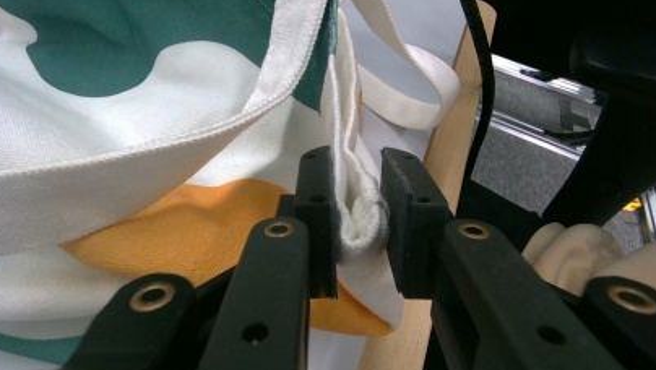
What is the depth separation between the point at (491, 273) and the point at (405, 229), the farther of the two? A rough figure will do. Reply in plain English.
Relative to the point at (491, 273), the point at (405, 229) is further back by 2 cm.

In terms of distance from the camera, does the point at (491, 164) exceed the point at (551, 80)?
No.

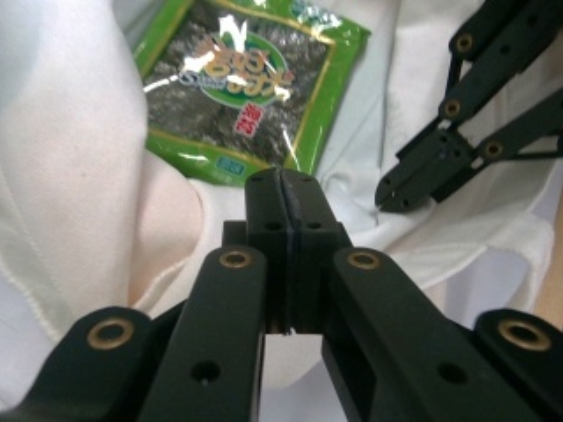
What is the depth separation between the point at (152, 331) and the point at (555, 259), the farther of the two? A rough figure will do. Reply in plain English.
Relative to the point at (152, 331), the point at (555, 259) is further back by 18 cm.

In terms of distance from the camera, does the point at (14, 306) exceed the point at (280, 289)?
Yes.

